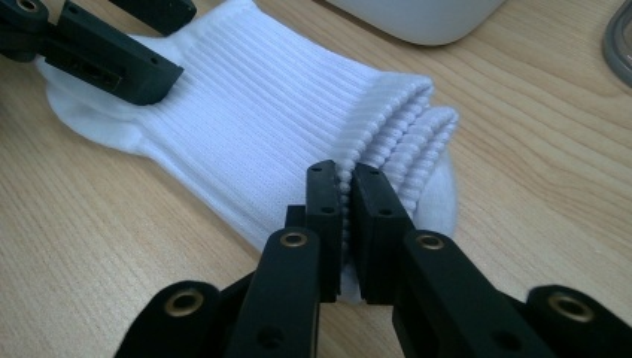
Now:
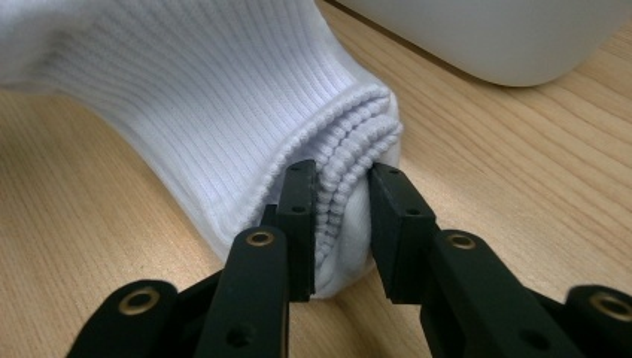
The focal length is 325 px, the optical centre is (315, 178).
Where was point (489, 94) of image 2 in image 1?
[409, 53]
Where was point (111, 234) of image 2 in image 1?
[75, 164]
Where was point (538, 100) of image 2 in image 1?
[447, 58]
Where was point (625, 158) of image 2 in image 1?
[507, 98]
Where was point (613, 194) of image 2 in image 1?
[498, 123]
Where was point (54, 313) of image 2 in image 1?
[19, 230]
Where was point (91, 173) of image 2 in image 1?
[53, 115]
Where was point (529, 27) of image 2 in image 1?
out of view
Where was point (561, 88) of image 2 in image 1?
[463, 49]
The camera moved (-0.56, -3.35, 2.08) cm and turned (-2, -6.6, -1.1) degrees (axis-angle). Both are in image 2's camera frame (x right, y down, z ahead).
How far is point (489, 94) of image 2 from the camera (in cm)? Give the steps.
Match in image 1: (409, 53)
Lens distortion: small
Corrected for the turn = (409, 53) rotated by (2, 6.6, 1.1) degrees = (456, 36)
Parallax in y = 36 - 94 = -58 px
Pixels from centre = 36 - 178 = -142 px
Depth = (focal length * move down - pixels from centre * move ahead) / parallax = (325 * (-3.35) - (-142) * 2.08) / (-58) = (-1088.75 - (-295.36)) / (-58) = -793.39 / (-58) = 13.7 cm
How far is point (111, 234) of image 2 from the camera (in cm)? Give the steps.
Match in image 1: (75, 164)
Lens distortion: small
Corrected for the turn = (75, 164) rotated by (2, 6.6, 1.1) degrees = (128, 150)
Parallax in y = 150 - 234 = -84 px
Pixels from centre = 150 - 178 = -28 px
Depth = (focal length * move down - pixels from centre * move ahead) / parallax = (325 * (-3.35) - (-28) * 2.08) / (-84) = (-1088.75 - (-58.24)) / (-84) = -1030.51 / (-84) = 12.3 cm
